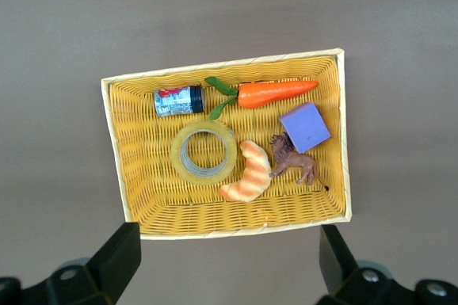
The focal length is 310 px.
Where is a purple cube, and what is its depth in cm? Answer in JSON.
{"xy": [303, 123], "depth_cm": 50.8}
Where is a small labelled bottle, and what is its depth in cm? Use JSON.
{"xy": [181, 101], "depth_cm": 50.8}
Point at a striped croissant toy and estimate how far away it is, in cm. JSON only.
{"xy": [255, 180], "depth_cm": 53.9}
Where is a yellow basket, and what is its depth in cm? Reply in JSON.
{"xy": [170, 207], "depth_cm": 58.1}
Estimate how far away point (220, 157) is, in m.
0.571
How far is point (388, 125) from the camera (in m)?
0.567
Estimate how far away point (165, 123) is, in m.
0.562
